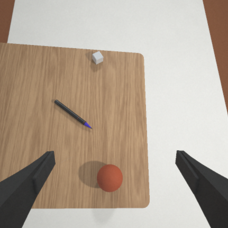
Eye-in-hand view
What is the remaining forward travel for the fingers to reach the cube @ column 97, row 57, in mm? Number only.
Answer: 379
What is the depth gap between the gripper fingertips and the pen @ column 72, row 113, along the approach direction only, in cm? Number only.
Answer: 29.8
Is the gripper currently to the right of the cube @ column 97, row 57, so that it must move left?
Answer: yes
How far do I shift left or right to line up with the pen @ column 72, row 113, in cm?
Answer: 10.5 left
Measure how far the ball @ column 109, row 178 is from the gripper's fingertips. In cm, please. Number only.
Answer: 25.1
